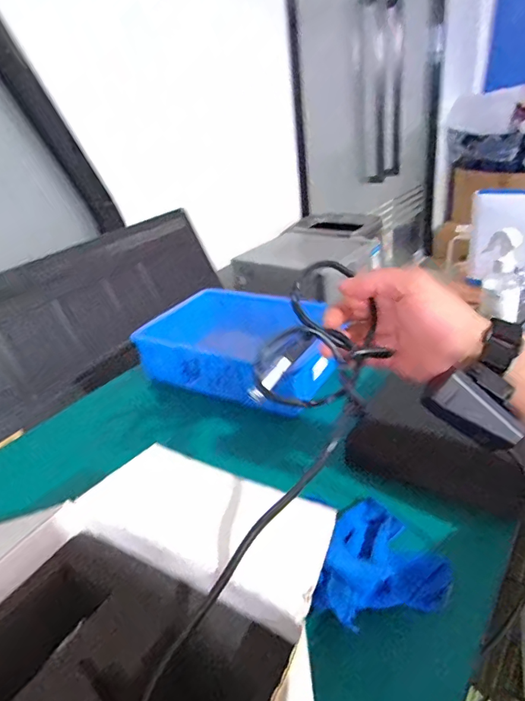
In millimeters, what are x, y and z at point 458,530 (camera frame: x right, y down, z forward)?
(184, 170, 432)

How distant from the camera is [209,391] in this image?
67.7cm

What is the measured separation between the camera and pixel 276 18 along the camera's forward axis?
1443 millimetres

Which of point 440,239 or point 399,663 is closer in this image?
point 399,663

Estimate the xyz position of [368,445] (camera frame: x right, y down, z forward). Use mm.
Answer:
(123, 111, 532)

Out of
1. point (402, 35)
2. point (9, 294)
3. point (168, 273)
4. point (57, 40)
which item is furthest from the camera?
point (402, 35)

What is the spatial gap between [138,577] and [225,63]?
1.77 m

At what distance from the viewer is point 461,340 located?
1.175 feet

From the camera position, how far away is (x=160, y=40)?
167.8 centimetres

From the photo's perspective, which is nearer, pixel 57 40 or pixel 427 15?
pixel 57 40

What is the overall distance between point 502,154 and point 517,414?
2092 millimetres

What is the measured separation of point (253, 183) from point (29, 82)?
39.23 inches

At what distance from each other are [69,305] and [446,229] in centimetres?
198.5

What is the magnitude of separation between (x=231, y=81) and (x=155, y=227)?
2.638ft

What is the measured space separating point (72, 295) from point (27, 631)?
810 millimetres

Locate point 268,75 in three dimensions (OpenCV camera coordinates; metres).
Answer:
(0.019, -0.954, 1.594)

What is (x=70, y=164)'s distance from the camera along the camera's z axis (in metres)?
1.13

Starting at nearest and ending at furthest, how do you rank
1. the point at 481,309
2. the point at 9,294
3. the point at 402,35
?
1. the point at 481,309
2. the point at 9,294
3. the point at 402,35

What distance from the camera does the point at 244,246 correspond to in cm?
203.1

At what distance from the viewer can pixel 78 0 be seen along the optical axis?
62.85 inches

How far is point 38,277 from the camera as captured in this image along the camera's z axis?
95.2 centimetres

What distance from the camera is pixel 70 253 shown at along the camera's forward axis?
3.391 ft

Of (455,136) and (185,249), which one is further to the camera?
(455,136)
